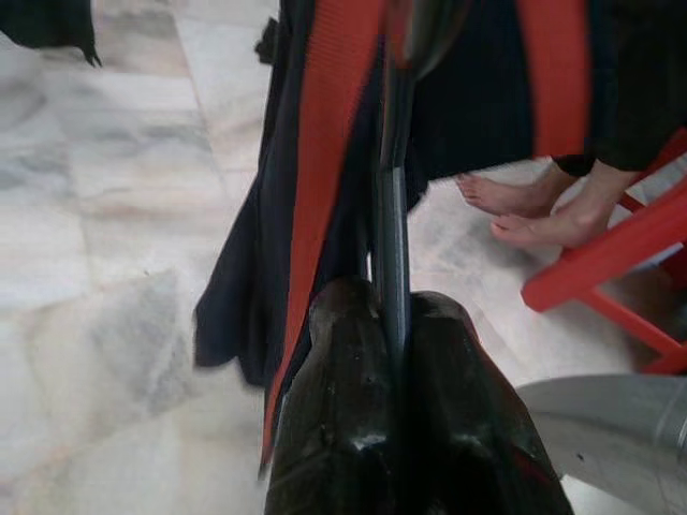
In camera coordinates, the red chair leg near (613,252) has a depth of 79.3 centimeters.
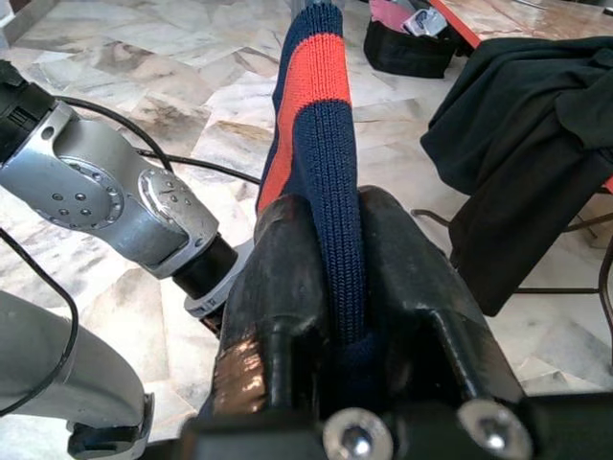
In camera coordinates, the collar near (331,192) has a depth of 6.6 centimeters.
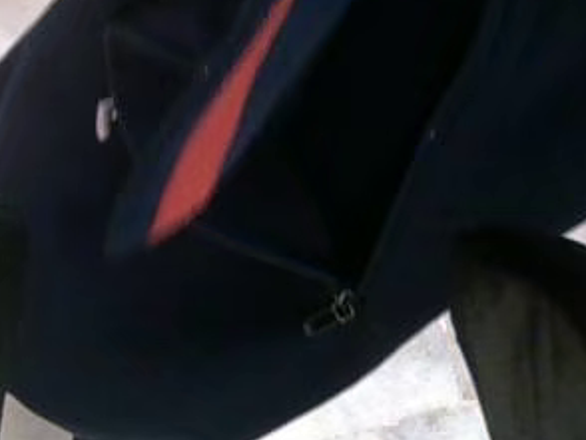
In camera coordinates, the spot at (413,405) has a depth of 81.5 centimeters.
